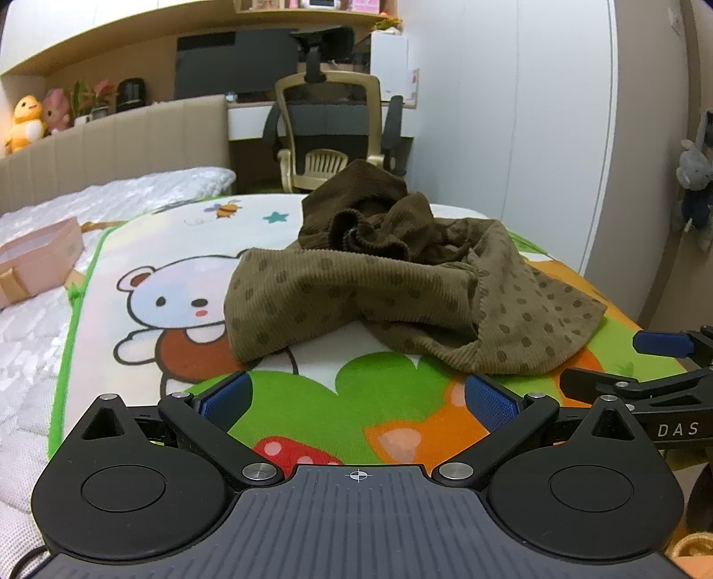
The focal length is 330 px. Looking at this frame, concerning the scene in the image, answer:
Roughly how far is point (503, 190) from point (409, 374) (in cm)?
100.2

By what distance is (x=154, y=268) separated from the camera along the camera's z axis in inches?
15.10

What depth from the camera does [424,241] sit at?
31.8 cm

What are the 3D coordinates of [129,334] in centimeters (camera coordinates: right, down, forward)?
(-21.9, 3.7, 26.1)

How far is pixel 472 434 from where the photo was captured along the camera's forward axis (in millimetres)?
198

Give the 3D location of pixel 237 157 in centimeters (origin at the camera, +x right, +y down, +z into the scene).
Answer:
(-63.7, -71.6, 155.6)

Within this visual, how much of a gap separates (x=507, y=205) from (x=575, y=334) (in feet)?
2.888

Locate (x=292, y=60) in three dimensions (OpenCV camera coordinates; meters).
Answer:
(-0.378, -1.311, 1.508)

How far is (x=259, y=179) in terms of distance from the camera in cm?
167.7

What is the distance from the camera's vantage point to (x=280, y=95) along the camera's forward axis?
1208 mm

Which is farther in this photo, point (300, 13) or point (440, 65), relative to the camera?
point (300, 13)

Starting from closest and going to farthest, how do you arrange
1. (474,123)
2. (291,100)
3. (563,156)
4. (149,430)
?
(149,430) → (563,156) → (474,123) → (291,100)

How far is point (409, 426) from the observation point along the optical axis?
203 millimetres

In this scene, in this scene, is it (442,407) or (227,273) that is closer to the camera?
(442,407)

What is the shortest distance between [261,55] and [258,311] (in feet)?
6.130

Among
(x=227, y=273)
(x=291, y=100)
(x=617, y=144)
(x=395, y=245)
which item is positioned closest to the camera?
(x=395, y=245)

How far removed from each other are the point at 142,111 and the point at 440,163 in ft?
4.593

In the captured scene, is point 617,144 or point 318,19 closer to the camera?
point 617,144

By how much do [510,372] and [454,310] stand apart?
6.6cm

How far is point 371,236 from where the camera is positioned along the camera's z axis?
280mm

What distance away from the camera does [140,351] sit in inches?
9.57

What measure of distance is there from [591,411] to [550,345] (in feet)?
0.652

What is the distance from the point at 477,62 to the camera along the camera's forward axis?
0.982 m
